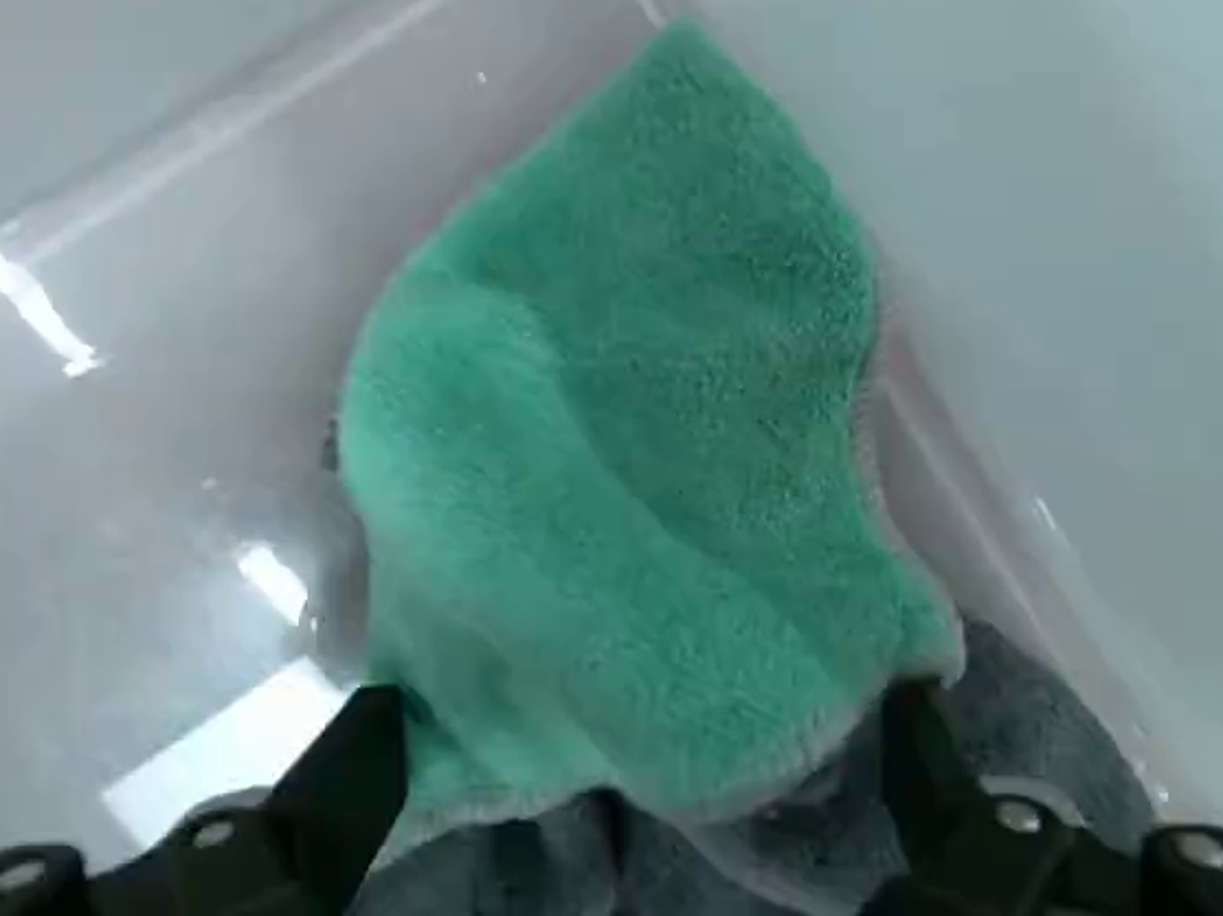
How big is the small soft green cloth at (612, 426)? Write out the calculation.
Real size ≈ 10.4 cm
Opposite edges: (546, 142), (704, 815)
Size in the image = sqrt((704 - 546)^2 + (815 - 142)^2) = 691 px
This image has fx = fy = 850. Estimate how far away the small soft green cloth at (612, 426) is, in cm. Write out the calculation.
Depth = focal length * real size / size in the image = 850 * 10.4 / 691 = 12.8 cm
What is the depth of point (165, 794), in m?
0.156
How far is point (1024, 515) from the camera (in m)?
0.172
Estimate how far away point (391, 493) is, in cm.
12.1
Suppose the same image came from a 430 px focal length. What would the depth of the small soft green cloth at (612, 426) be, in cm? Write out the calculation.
Depth = focal length * real size / size in the image = 430 * 10.4 / 691 = 6.5 cm
